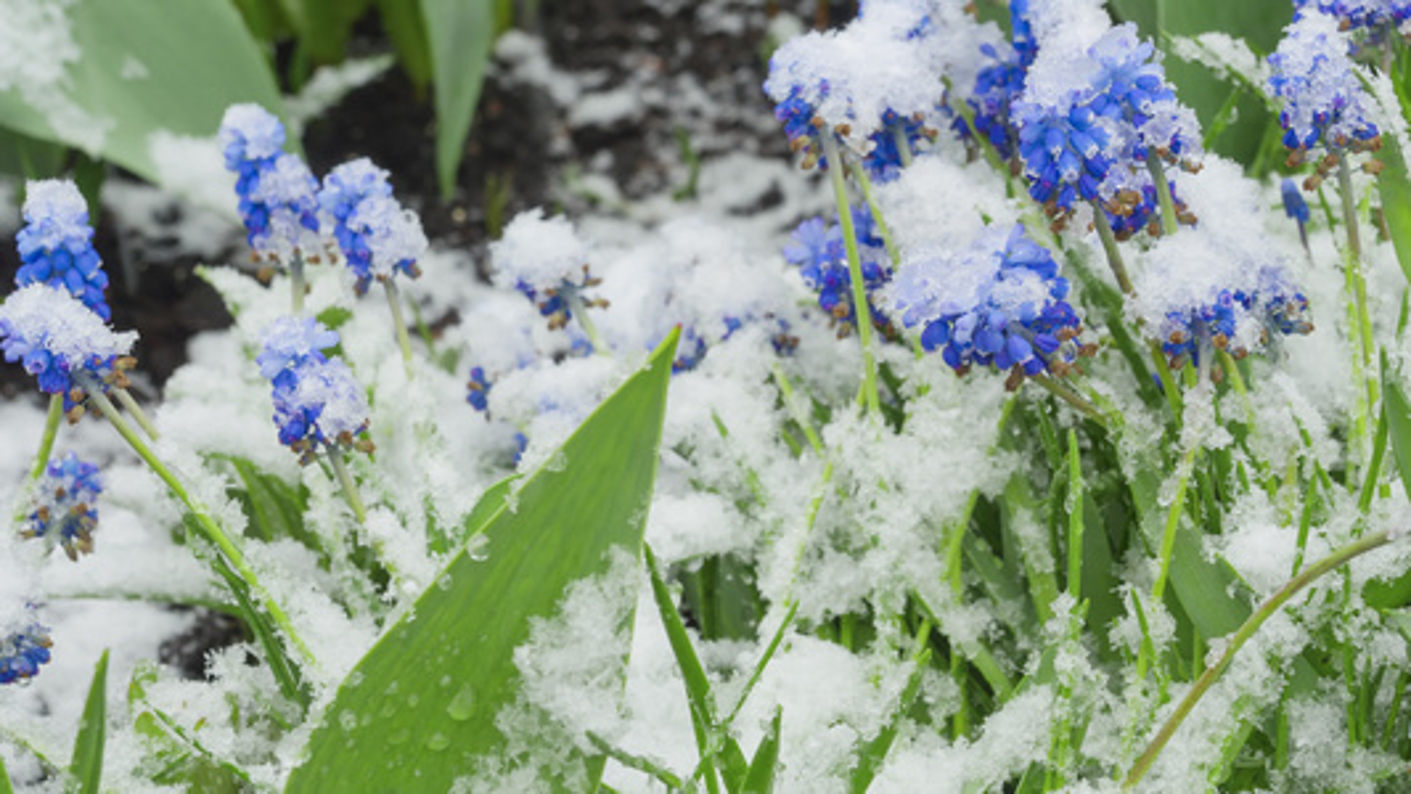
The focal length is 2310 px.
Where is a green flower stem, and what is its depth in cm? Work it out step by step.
Pixel: (1359, 300)
Edges: (1346, 154), (1359, 461)
Apparent size = √((1359 − 1346)² + (461 − 154)²) = 307 px
Real size ≈ 6.5 cm
Depth = focal length × real size / apparent size = 2310 × 6.5 / 307 = 48.9 cm
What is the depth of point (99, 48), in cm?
65.4
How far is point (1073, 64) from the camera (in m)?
0.456
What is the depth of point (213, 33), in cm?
66.8
